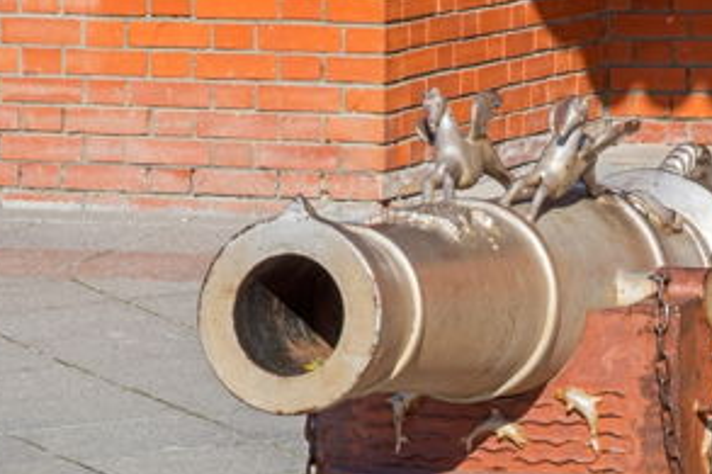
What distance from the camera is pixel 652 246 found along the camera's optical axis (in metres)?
8.70

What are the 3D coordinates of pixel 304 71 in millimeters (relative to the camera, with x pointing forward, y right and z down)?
(16812, -223, -724)

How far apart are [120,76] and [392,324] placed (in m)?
10.1

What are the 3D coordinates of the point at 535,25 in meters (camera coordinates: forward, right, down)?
(18.65, 0.88, -1.03)

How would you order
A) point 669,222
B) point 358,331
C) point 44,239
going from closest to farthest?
point 358,331, point 669,222, point 44,239

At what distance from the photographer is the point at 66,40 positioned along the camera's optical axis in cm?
1722

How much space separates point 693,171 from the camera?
31.4 ft

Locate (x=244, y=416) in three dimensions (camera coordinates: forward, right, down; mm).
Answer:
(12295, -359, 577)

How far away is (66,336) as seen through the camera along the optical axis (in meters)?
13.8

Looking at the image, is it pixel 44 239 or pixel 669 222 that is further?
pixel 44 239

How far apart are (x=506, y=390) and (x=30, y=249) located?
825cm

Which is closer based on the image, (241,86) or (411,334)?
(411,334)

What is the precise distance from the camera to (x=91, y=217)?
17.1 m

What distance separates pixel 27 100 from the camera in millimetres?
17332

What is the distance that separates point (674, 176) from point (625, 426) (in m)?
1.36

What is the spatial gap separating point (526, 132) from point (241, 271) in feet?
36.9

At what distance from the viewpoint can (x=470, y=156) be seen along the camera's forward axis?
8496 millimetres

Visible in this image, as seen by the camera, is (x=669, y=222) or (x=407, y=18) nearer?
(x=669, y=222)

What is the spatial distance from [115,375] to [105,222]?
3.90 m

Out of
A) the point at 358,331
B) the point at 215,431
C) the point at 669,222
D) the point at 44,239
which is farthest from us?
the point at 44,239

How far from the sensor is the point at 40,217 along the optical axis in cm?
1712

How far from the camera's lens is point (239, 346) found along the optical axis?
24.1 feet

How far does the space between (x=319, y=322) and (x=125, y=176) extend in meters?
9.69
